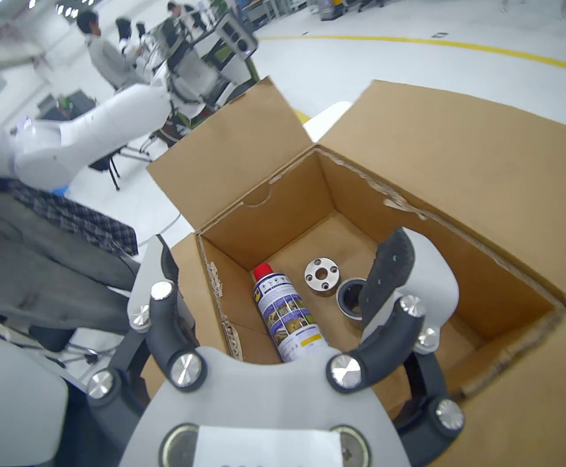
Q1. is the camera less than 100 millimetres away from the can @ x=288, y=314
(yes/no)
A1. no

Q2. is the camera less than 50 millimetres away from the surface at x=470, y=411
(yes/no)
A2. no

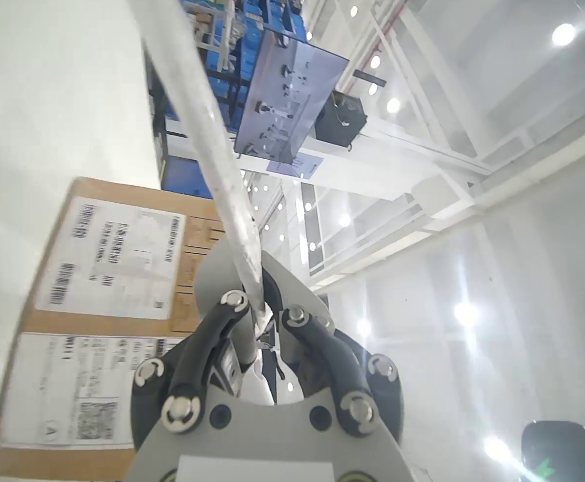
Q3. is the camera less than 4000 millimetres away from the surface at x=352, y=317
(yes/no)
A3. no

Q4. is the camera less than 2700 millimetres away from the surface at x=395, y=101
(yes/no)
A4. no

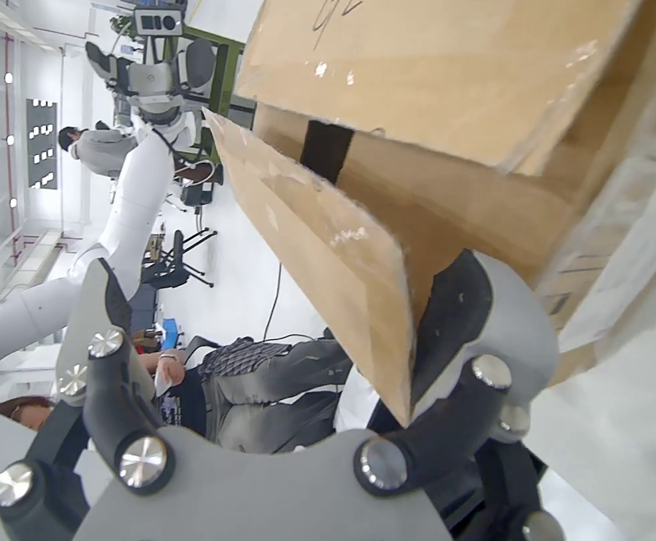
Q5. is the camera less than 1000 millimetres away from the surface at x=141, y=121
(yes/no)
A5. yes

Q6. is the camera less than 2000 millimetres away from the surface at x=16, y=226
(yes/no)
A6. no

